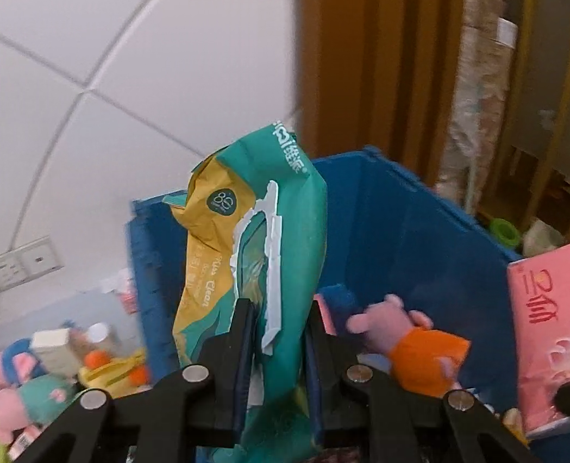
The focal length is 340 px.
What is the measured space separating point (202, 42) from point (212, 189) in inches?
21.84

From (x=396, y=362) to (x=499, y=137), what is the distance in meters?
1.125

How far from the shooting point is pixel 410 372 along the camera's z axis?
1.356 feet

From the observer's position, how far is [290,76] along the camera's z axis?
27.77 inches

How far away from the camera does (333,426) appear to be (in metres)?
0.066

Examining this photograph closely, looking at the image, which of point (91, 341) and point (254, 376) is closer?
point (254, 376)

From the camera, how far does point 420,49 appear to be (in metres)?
0.661

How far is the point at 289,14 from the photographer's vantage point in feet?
2.016

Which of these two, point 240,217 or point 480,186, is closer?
point 240,217

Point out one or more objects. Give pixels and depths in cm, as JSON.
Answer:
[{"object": "blue crate", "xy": [411, 227], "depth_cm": 49.0}, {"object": "socket", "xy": [14, 265], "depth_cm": 54.2}]

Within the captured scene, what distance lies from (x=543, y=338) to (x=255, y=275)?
0.584 feet

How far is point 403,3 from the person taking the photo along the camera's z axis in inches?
22.18

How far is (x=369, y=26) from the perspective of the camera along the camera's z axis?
58.4cm

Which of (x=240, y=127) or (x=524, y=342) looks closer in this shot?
(x=524, y=342)

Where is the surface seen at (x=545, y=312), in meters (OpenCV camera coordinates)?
(0.161, 0.050, 0.155)

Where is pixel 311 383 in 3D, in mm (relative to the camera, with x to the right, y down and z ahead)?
(7, 40, 81)

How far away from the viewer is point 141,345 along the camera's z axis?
584mm

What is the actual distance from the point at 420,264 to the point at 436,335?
11.3 centimetres
